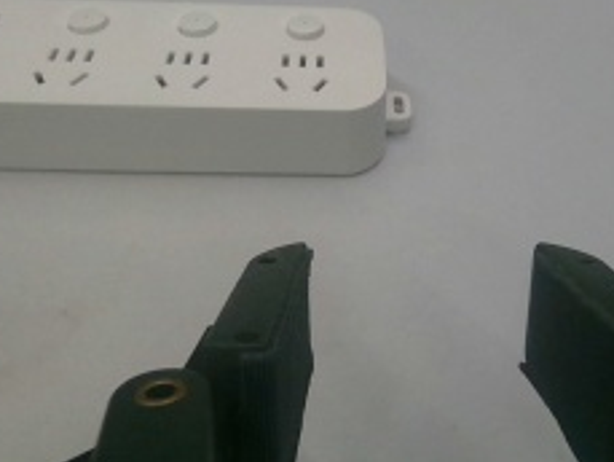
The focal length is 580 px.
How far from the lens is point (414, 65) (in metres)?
0.28

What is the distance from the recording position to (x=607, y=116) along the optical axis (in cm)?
25.2

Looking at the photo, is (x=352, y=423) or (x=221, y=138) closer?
(x=352, y=423)

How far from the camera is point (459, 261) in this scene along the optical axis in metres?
0.20

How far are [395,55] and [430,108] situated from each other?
0.04 metres

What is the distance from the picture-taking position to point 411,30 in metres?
0.29

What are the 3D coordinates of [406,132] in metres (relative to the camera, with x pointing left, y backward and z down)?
(-0.042, -0.243, -0.041)

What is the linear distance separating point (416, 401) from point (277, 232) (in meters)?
0.08

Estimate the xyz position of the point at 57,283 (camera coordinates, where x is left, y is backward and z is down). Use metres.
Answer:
(0.080, -0.195, 0.017)

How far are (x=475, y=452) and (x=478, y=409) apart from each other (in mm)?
13

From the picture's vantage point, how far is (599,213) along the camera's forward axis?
213 millimetres

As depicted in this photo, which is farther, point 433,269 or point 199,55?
point 199,55

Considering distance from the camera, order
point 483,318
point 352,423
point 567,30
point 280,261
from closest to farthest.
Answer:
point 280,261, point 352,423, point 483,318, point 567,30

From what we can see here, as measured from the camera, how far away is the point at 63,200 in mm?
219

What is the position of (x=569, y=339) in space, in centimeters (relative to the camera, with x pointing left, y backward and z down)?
(-3.9, -8.2, 1.6)

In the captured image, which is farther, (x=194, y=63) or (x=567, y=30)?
(x=567, y=30)

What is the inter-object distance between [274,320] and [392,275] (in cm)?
12.2

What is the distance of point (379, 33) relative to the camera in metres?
0.23

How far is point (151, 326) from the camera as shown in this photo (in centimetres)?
18.4

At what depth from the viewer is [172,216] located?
21.4cm

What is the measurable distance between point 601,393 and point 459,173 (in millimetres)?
162

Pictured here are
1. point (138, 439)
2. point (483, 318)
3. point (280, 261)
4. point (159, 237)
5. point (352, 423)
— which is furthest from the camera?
point (159, 237)

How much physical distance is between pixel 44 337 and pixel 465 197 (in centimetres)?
15.1
